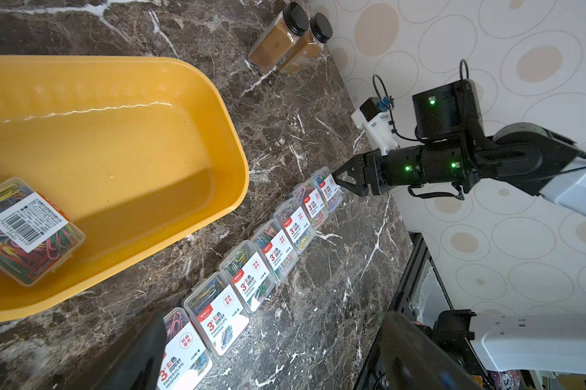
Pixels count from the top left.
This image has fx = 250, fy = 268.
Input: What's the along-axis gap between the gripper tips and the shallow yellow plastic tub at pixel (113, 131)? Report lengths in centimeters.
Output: 19.6 cm.
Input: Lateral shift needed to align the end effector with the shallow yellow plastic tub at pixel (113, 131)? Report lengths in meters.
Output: 0.167 m left.
